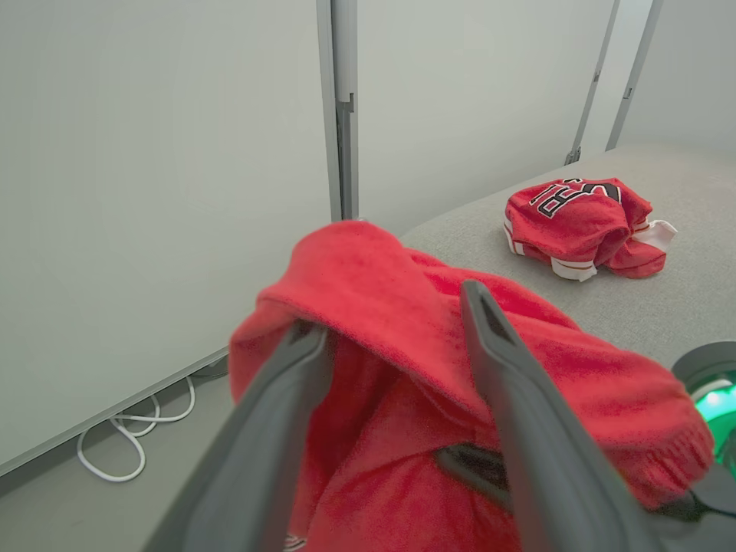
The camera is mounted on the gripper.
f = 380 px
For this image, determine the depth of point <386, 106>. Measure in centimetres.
About 73.3 centimetres.
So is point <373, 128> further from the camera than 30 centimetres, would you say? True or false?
True.
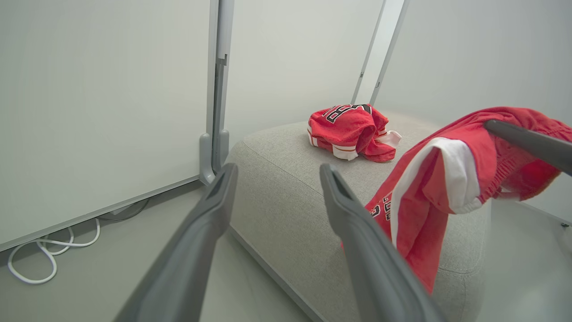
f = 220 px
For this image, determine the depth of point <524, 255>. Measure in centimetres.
About 77.7 centimetres.
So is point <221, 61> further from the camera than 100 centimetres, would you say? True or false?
False.
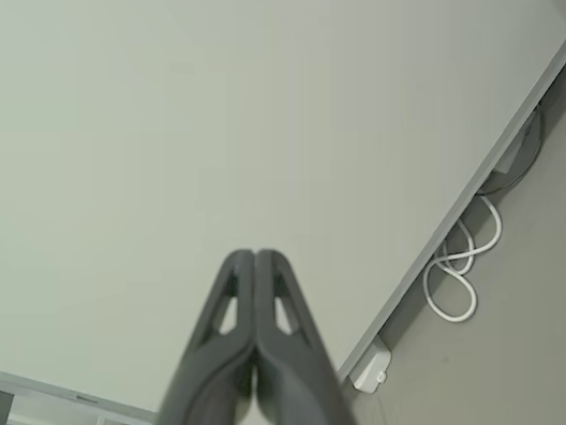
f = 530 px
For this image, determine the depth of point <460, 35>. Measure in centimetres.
About 69.0 centimetres.
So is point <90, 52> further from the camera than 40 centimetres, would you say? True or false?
True.
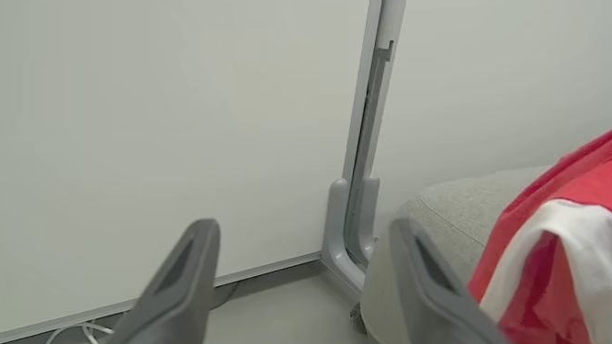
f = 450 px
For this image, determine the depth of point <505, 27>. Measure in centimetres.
About 90.8 centimetres.
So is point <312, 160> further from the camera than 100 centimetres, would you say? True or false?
False.
